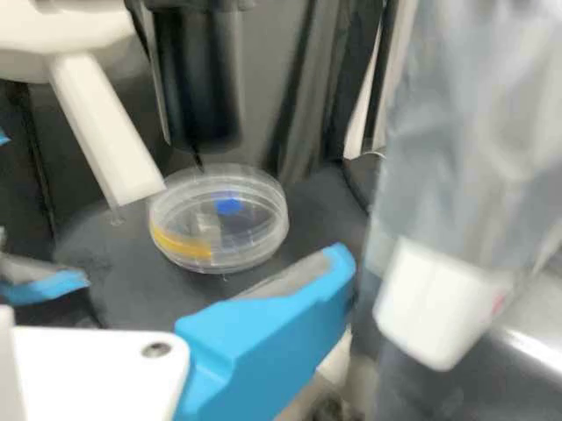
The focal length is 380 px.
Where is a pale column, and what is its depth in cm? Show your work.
Location: (106, 132)
Edge pixels: (67, 54), (139, 199)
Apparent size = sqrt((139 - 67)**2 + (199 - 54)**2) = 162 px
Real size ~ 14.2 cm
Depth = focal length * real size / apparent size = 380 * 14.2 / 162 = 33.3 cm
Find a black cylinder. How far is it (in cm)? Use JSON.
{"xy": [195, 83], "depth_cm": 19.3}
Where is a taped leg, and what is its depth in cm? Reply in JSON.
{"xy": [470, 149], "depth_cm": 7.9}
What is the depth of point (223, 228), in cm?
26.5
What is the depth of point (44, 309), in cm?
19.5
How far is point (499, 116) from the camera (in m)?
0.075
